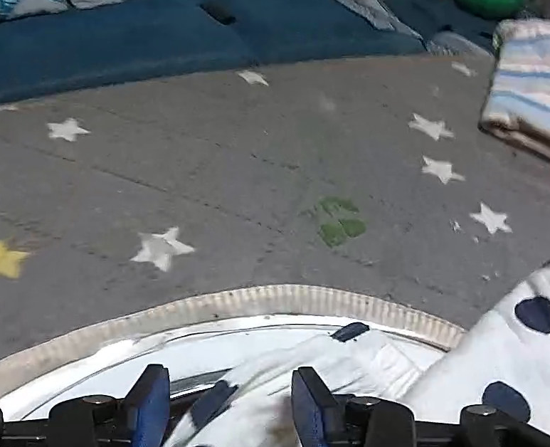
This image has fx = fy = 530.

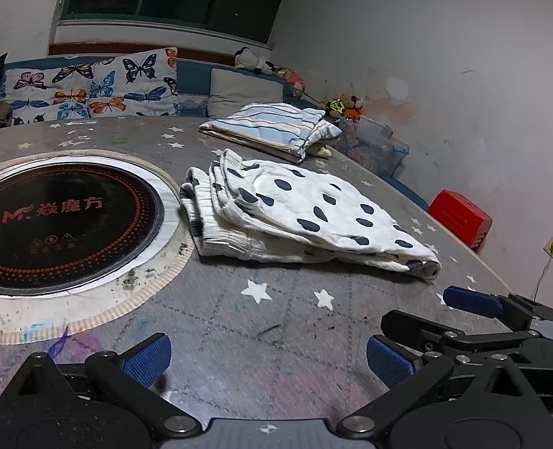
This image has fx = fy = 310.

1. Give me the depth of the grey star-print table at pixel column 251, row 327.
20.2 cm
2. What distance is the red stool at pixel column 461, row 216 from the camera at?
129.9 cm
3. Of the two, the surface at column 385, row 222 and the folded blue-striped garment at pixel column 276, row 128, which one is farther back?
the folded blue-striped garment at pixel column 276, row 128
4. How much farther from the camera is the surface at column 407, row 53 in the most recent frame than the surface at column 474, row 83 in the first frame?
130.5 cm
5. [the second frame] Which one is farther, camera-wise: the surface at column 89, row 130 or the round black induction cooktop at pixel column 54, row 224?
the surface at column 89, row 130
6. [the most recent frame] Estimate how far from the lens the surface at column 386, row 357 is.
11.5 cm
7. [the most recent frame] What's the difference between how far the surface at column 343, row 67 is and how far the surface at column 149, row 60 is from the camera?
57.9 cm
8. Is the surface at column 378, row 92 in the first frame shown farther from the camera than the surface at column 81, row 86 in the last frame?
no
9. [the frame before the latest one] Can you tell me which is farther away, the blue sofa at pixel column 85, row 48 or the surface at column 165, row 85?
the blue sofa at pixel column 85, row 48
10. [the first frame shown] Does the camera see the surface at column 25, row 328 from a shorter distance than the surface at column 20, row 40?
yes
